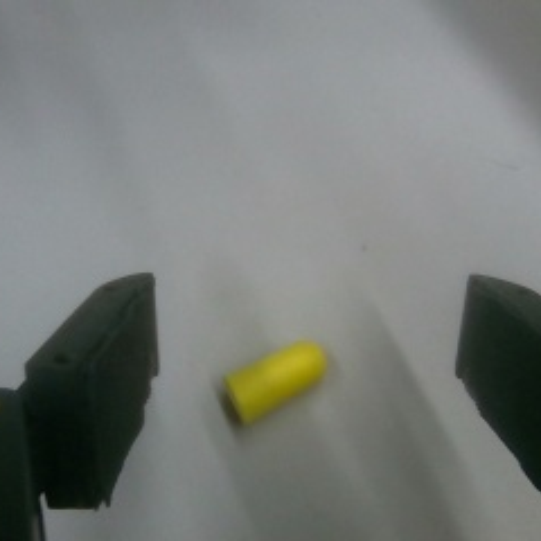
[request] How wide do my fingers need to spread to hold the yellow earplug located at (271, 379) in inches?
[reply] ~0.4 inches
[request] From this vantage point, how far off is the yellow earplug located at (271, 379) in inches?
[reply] ~4.4 inches
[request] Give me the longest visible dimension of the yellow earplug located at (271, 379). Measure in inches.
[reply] ~0.9 inches
